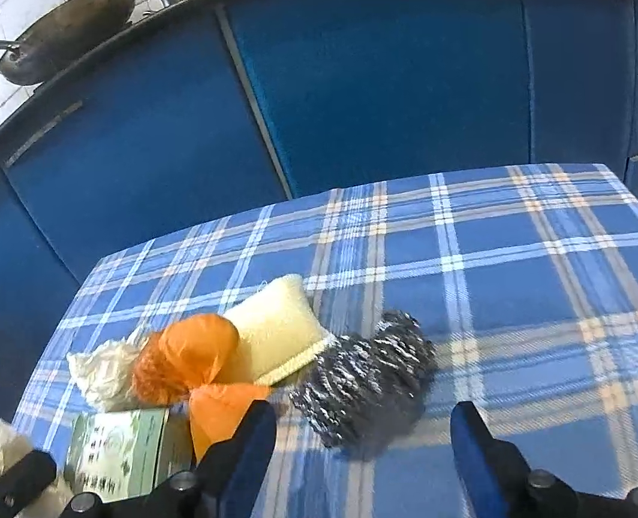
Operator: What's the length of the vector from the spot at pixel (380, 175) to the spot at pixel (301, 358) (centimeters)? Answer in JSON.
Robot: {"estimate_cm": 44.9}
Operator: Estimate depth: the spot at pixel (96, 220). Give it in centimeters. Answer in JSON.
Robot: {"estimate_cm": 48.5}
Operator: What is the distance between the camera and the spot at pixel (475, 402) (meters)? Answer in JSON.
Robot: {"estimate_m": 0.140}
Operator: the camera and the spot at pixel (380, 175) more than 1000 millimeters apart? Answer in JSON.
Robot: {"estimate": false}
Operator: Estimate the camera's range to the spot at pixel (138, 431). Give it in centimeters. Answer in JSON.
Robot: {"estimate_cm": 15.5}
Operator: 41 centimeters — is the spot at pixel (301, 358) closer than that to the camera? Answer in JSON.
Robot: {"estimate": true}
